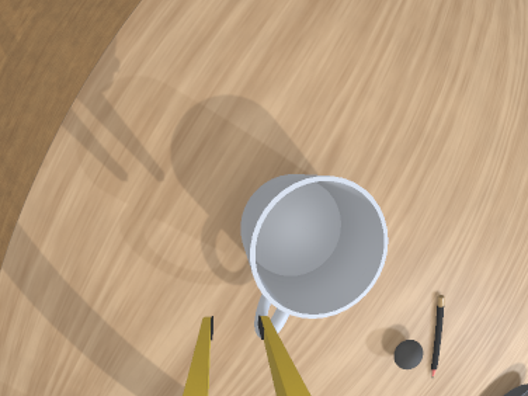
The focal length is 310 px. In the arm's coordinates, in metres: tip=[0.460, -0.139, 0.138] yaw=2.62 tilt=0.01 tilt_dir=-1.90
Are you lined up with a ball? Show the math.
Ball: at (407, 354)
Where the gripper would land: (229, 267)
Gap right in the picture ≈ 0.181 m
Gap up in the picture ≈ -0.093 m
Picture right, in the arm's axes = (cos(yaw), sin(yaw)) = (cos(2.62), sin(2.62)) = (-0.867, 0.498)
Picture up, in the arm's axes = (-sin(yaw), cos(yaw)) = (-0.498, -0.867)
Move = gap right × picture right + gap up × picture up = 0.181 × (-0.867, 0.498) + (-0.093) × (-0.498, -0.867) = (-0.111, 0.171) m
New position = tip + move = (0.460, -0.139) + (-0.111, 0.171) = (0.349, 0.032) m
Length of the move = √((-0.111)² + 0.171²) = 0.204 m
Lined up (within 0.02 m)? 0.204 ≥ 0.02, so no
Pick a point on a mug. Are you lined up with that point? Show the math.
Mug: at (312, 246)
Where the gripper would land: (229, 267)
Gap right in the picture ≈ 0.070 m
Gap up in the picture ≈ 0.018 m
Picture right, in the arm's axes = (cos(yaw), sin(yaw)) = (cos(2.62), sin(2.62)) = (-0.867, 0.498)
Picture up, in the arm's axes = (-sin(yaw), cos(yaw)) = (-0.498, -0.867)
Move = gap right × picture right + gap up × picture up = 0.070 × (-0.867, 0.498) + 0.018 × (-0.498, -0.867) = (-0.070, 0.019) m
New position = tip + move = (0.460, -0.139) + (-0.070, 0.019) = (0.390, -0.120) m
Length of the move = √((-0.070)² + 0.019²) = 0.073 m
Lined up (within 0.02 m)? 0.073 ≥ 0.02, so no
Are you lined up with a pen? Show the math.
Pen: at (437, 333)
Where the gripper would land: (229, 267)
Gap right in the picture ≈ 0.235 m
Gap up in the picture ≈ -0.090 m
Picture right, in the arm's axes = (cos(yaw), sin(yaw)) = (cos(2.62), sin(2.62)) = (-0.867, 0.498)
Picture up, in the arm's axes = (-sin(yaw), cos(yaw)) = (-0.498, -0.867)
Move = gap right × picture right + gap up × picture up = 0.235 × (-0.867, 0.498) + (-0.090) × (-0.498, -0.867) = (-0.159, 0.195) m
New position = tip + move = (0.460, -0.139) + (-0.159, 0.195) = (0.301, 0.056) m
Length of the move = √((-0.159)² + 0.195²) = 0.252 m
Lined up (within 0.02 m)? 0.252 ≥ 0.02, so no
